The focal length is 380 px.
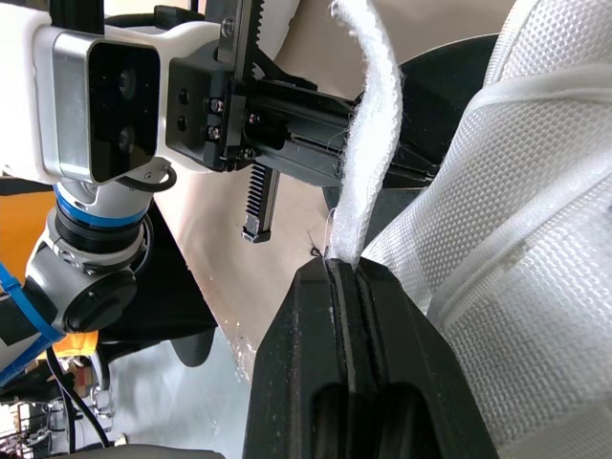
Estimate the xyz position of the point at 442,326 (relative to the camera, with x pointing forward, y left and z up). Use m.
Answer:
(0.082, -0.030, -0.020)

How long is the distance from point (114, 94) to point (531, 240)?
11.6 cm

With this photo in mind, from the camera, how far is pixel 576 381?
0.06 m

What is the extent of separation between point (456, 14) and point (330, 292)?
0.15 m

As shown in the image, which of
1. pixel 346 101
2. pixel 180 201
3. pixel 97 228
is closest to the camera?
pixel 346 101

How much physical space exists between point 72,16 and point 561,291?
0.449 feet

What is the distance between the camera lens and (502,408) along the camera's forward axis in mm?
70

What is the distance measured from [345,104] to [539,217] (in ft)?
0.25

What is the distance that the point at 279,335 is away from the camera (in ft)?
0.22

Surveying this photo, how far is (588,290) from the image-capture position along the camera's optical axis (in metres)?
0.06

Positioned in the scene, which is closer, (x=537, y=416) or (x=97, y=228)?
(x=537, y=416)

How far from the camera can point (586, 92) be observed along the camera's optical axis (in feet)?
0.26

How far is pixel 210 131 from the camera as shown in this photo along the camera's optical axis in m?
0.14

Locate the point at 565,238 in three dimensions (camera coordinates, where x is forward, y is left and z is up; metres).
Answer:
(0.068, -0.047, -0.001)

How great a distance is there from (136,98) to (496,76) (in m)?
0.11

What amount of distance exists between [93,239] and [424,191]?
22.5cm

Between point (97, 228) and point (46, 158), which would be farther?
point (97, 228)

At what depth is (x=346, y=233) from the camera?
9.4cm

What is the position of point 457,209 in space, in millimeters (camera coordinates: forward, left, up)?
(92, -37, 6)

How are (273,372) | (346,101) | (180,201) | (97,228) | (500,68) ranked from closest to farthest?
(273,372) < (500,68) < (346,101) < (97,228) < (180,201)

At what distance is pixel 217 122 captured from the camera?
133 millimetres

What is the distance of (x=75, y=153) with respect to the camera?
0.11 m

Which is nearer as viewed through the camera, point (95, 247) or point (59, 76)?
point (59, 76)
